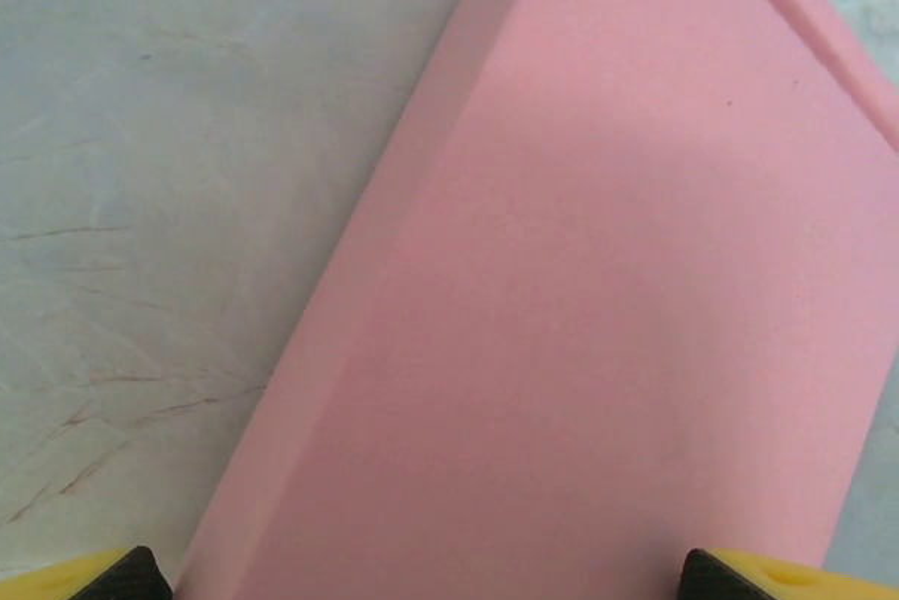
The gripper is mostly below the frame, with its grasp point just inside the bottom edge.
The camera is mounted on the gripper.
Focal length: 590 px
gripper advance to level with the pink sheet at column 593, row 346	2.9 cm
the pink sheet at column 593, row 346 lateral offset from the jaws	right: 3.2 cm
